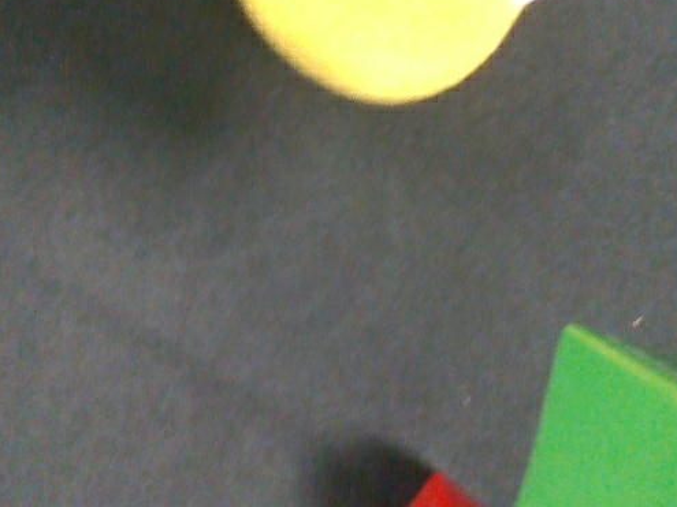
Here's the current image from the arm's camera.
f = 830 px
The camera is 23.1 cm above the tabletop.
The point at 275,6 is 4.6 cm above the tabletop.
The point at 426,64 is 4.5 cm above the tabletop.
